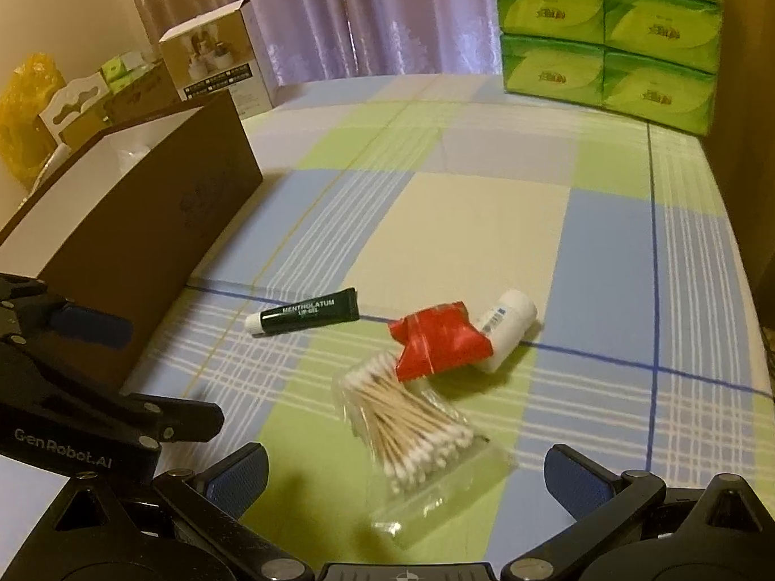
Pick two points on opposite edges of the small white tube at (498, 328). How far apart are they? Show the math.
Actual size ≈ 2.6 cm
Endpoints: (482, 315), (517, 344)
Size in pixels = √((517 − 482)² + (344 − 315)²) = 45 px
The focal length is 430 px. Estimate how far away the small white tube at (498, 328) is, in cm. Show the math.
Distance = focal length × actual size / size in pixels = 430 × 2.6 / 45 = 24.8 cm
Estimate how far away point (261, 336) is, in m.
0.30
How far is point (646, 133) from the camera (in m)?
0.38
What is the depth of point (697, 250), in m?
0.27
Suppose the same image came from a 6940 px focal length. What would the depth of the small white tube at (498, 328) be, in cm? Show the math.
Distance = focal length × actual size / size in pixels = 6940 × 2.6 / 45 = 401.0 cm
